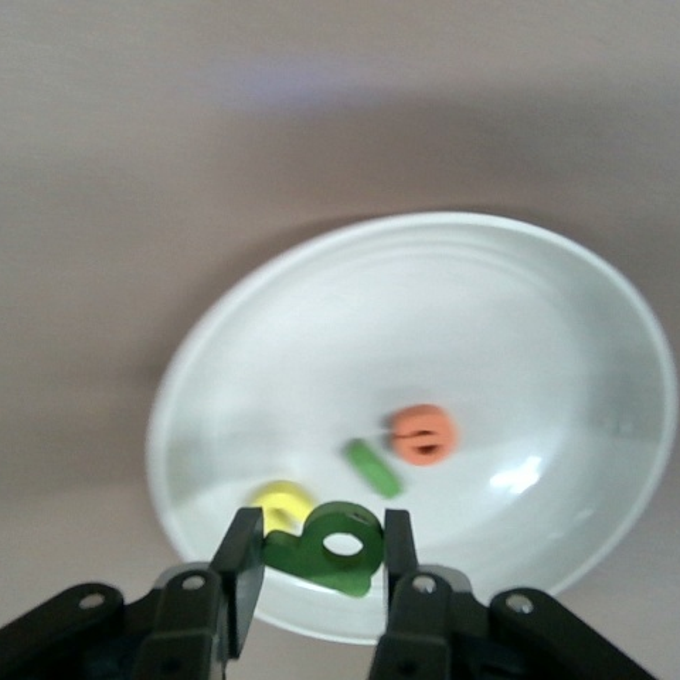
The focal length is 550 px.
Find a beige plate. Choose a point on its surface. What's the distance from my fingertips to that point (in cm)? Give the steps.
Where the fingertips would meet: at (325, 541), depth ≈ 16.4 cm
Beige plate: at (472, 312), depth ≈ 20.4 cm
Forward = object depth - fingertip depth = 20.4 - 16.4 = 4.0 cm
Right of the fingertips ≈ 5.2 cm
Down from the fingertips ≈ -7.1 cm
Straight-line distance = sqrt(forward^2 + right^2 + down^2) = sqrt(4.0^2 + 5.2^2 + (-7.1)^2) = 9.7 cm
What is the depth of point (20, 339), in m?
0.197
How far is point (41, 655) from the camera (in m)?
0.094
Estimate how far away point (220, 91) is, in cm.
16.9
